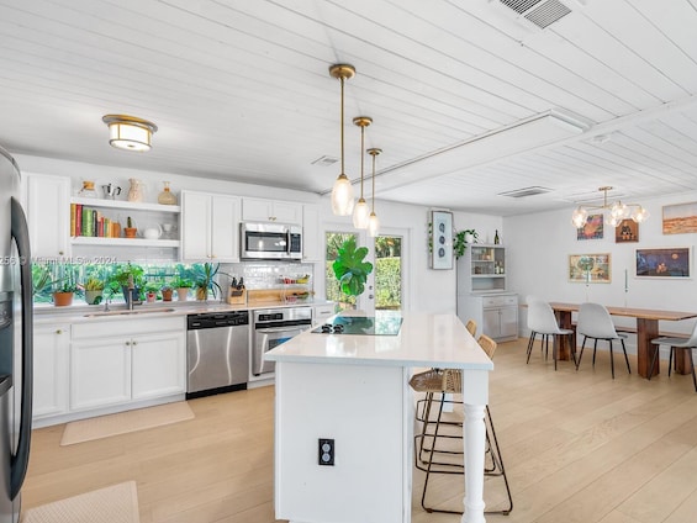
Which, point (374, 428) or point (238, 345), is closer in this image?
point (374, 428)

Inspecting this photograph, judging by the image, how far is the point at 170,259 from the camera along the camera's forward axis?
14.1 ft

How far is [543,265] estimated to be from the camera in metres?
6.95

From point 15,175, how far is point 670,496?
12.1 feet

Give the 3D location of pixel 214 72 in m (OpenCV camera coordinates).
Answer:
(-0.72, -1.02, 2.15)

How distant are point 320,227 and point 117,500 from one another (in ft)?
11.5

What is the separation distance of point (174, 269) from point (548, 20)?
13.3 feet

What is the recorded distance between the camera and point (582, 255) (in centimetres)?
634

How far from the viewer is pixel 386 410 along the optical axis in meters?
1.91

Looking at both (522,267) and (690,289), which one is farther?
(522,267)

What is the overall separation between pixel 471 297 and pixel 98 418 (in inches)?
214

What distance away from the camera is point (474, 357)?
5.96 ft

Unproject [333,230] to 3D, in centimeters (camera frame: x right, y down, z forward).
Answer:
(-21, -45, 569)

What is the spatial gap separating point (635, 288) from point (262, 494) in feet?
19.2

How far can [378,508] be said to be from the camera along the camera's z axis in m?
1.88

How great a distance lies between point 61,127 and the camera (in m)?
2.98

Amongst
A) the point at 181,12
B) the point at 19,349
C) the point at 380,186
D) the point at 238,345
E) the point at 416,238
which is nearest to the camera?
the point at 181,12

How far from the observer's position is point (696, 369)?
16.1 feet

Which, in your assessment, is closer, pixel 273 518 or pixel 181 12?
pixel 181 12

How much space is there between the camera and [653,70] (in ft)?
6.76

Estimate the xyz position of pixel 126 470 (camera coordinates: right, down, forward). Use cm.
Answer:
(-145, 137, 261)

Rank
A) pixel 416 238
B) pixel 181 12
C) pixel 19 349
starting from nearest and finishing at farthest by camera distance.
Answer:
1. pixel 181 12
2. pixel 19 349
3. pixel 416 238

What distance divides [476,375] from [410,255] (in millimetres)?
4701
